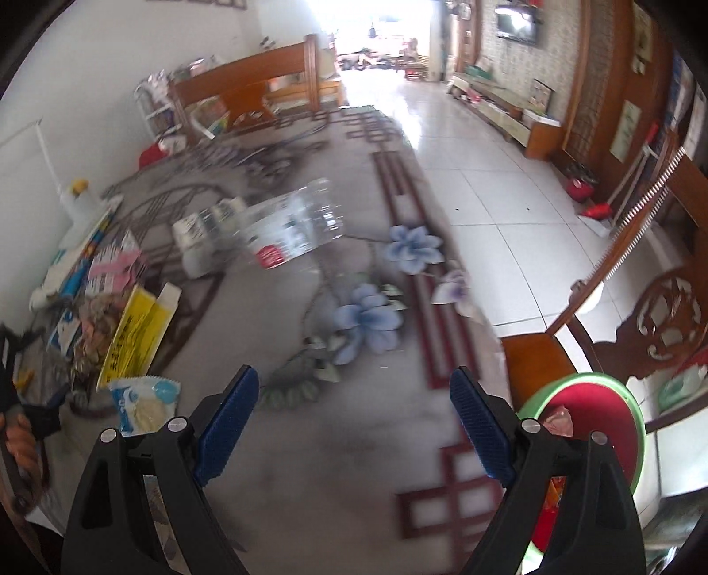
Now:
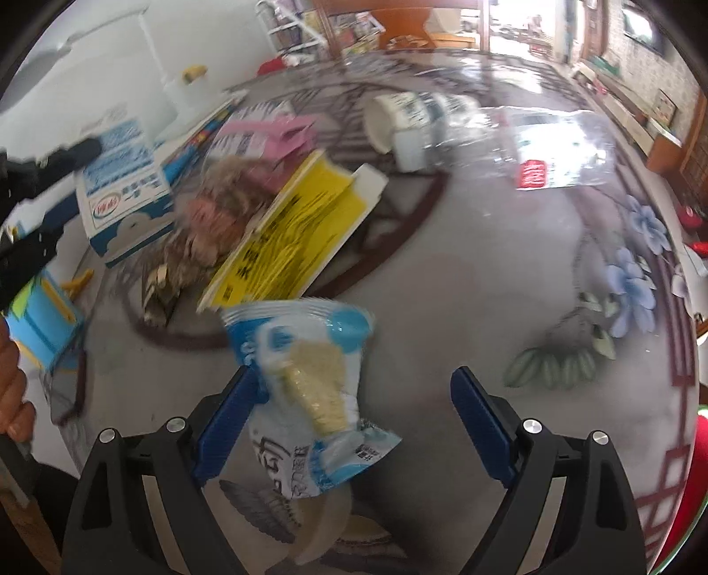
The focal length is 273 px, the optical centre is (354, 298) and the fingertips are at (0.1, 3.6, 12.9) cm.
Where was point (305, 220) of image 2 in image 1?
[135, 332]
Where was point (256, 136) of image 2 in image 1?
[108, 275]
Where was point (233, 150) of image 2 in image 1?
[97, 288]
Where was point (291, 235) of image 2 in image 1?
[130, 342]
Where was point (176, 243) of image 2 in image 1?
[79, 345]
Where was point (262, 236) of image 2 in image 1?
[117, 344]
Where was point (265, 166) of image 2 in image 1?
[117, 296]
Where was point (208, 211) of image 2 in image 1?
[90, 332]
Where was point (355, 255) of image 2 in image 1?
[169, 345]
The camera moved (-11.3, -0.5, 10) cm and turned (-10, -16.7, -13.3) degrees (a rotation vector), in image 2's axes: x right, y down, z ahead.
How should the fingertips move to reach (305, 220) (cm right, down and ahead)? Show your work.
Match in image 1: (135, 332)
Lens distortion: too large to triangulate
Depth ~ 14.3 cm
Right of the camera ~ -2.6 cm
Down from the camera ~ -4.3 cm
From the fingertips = (right, down, depth) - fingertips = (-2.6, -4.3, 14.3) - (0.1, 3.6, 12.9) = (-2.7, -7.9, 1.4) cm
If I closed now, would that point be between the fingertips? no
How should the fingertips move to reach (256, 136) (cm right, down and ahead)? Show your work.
Match in image 1: (108, 275)
Lens distortion: large, but it has little effect on this depth
With the camera's turn undone = (108, 275) rotated by (10, 16.7, 13.3) degrees = (232, 194)
Parallax in y = 194 - 136 = 58 px
Pixels from centre = 194 - 298 = -104 px
Depth = (focal length * move down - pixels from centre * move ahead) / parallax = (273 * (-0.5) - (-104) * 10) / 58 = (-136.5 - (-1040)) / 58 = 903.5 / 58 = 15.6 cm
Right of the camera ~ -6.8 cm
Down from the camera ~ -11.3 cm
From the fingertips = (right, down, depth) - fingertips = (-6.8, -11.3, 15.6) - (0.1, 3.6, 12.9) = (-6.9, -14.9, 2.7) cm
If I closed now, would that point be between the fingertips? no
